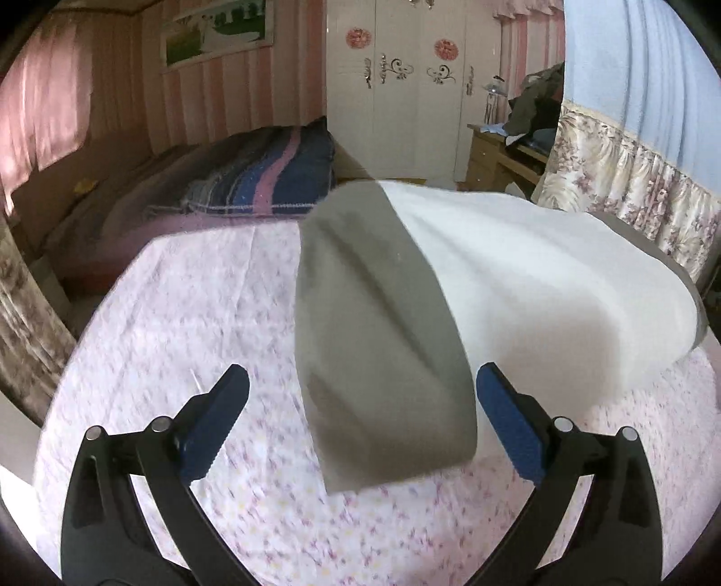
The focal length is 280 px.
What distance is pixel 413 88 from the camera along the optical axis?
1.870m

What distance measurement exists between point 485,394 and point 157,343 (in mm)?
268

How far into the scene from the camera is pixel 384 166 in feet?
7.642

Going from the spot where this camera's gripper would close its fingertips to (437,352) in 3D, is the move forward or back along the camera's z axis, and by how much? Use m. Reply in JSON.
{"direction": "forward", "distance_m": 0.043}

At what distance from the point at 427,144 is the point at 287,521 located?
261.6 cm

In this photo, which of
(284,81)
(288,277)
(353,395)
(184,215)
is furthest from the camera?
(284,81)

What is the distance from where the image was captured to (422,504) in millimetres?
127

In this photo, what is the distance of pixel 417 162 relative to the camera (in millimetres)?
2325

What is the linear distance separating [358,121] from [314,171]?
4.081 feet

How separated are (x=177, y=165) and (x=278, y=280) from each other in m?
1.935

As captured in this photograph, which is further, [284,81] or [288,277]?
[284,81]

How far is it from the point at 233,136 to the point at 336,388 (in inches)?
114.11

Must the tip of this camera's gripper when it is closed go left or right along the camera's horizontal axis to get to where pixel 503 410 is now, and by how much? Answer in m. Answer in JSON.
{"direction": "right", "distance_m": 0.049}

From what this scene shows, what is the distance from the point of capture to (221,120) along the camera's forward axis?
7.523 feet

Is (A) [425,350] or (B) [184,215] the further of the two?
(B) [184,215]

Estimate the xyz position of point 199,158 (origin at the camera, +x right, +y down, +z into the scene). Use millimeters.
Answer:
(-1164, -942, 1598)

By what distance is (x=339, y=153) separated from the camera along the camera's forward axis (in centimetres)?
221.9

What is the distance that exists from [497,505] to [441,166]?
2.660 meters

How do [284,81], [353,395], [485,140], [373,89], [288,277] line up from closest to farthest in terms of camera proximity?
[353,395] → [288,277] → [485,140] → [373,89] → [284,81]

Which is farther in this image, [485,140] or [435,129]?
[435,129]

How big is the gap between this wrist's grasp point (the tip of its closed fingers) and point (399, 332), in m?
0.060

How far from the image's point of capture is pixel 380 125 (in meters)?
2.088

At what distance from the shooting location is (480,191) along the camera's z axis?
174.6 centimetres

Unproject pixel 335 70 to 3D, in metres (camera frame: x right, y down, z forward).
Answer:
(-0.214, -1.774, 1.740)

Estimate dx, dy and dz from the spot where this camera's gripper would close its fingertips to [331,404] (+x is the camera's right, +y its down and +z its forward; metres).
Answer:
(-0.019, 0.039, 0.036)

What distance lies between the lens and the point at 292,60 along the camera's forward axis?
2.000m

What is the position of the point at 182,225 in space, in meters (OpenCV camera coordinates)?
(-0.801, -0.285, 1.039)
